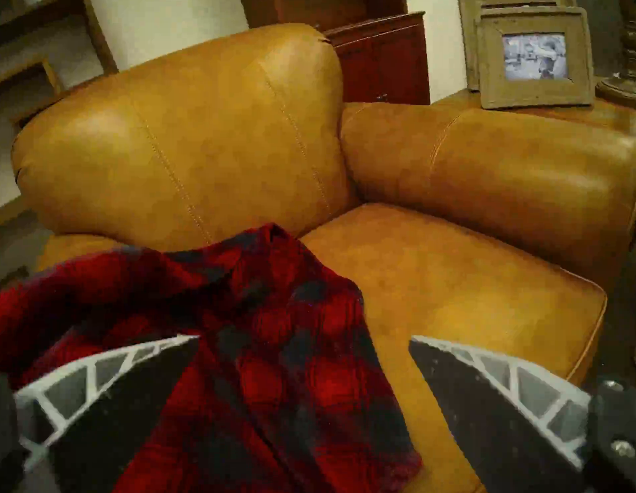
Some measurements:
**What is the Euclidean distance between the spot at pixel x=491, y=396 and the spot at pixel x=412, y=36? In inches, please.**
84.6 inches.

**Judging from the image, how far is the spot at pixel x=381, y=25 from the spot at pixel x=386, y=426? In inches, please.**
73.7 inches.

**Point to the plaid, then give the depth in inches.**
x=247, y=385, 14.9 inches

